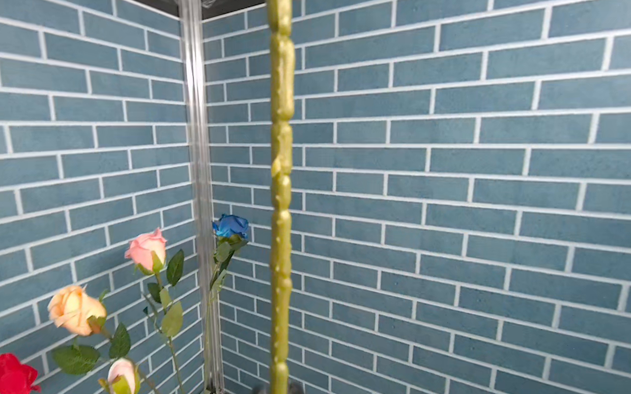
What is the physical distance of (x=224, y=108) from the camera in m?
0.691

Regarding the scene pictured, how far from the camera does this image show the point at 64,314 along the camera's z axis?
1.082 feet

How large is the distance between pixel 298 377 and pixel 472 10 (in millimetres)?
719

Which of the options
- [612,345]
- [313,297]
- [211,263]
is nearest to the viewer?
[612,345]

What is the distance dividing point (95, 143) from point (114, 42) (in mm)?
166

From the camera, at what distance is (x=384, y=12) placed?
534mm

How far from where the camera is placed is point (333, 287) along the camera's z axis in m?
0.661

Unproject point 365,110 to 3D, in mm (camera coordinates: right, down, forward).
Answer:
(80, -135, 572)

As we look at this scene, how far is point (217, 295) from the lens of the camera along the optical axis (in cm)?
80.2

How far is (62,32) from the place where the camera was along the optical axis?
45.8 cm

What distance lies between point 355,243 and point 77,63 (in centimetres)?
54.7

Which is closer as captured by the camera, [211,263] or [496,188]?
[496,188]

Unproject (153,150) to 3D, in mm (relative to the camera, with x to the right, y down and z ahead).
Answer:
(-326, -85, 627)

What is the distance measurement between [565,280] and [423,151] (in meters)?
0.256

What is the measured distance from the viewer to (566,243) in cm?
50.0

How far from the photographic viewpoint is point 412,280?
596mm

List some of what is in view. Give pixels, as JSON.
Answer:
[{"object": "stem", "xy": [281, 193]}]

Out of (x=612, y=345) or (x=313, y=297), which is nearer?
(x=612, y=345)
